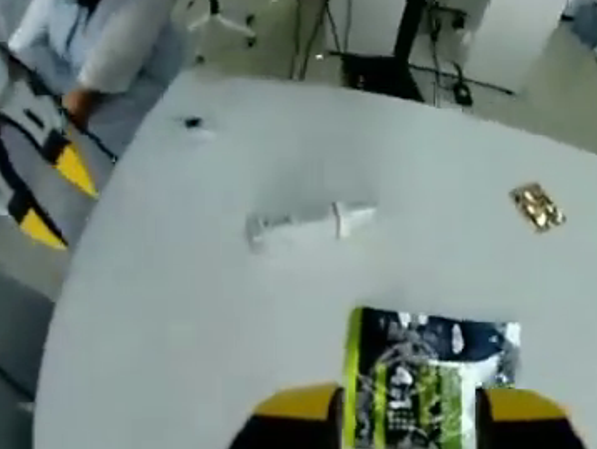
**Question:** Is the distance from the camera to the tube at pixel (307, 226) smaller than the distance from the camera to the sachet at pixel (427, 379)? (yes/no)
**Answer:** no

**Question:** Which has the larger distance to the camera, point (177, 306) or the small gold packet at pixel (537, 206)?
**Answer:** the small gold packet at pixel (537, 206)

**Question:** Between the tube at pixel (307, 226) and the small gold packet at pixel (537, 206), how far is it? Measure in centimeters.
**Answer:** 28.0 centimeters

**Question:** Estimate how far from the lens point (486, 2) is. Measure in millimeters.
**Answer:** 1378 millimeters

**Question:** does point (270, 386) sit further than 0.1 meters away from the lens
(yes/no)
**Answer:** yes

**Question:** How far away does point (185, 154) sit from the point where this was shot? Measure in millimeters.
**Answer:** 393 millimeters

